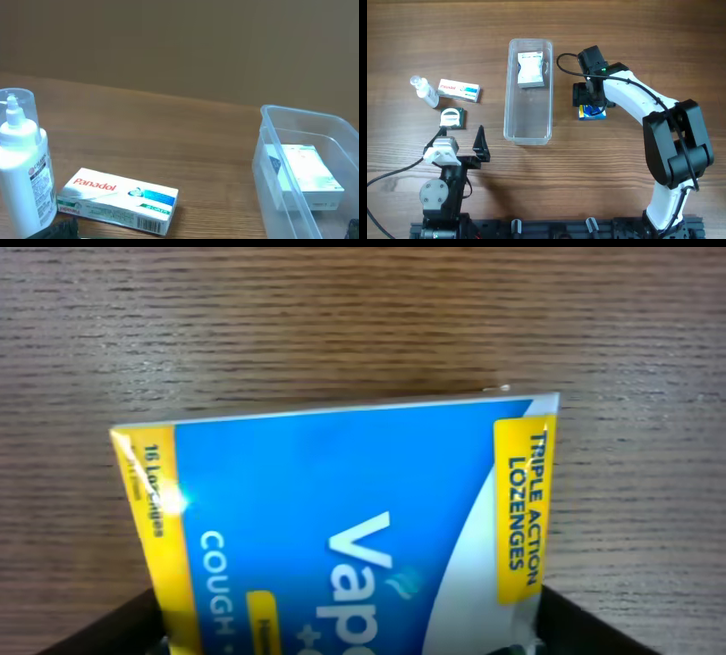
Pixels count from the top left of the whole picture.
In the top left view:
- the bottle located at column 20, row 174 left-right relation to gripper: left
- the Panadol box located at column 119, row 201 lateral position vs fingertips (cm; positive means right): -9.7
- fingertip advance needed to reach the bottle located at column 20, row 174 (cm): 11.5
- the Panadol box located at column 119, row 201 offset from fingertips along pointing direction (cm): 15.6
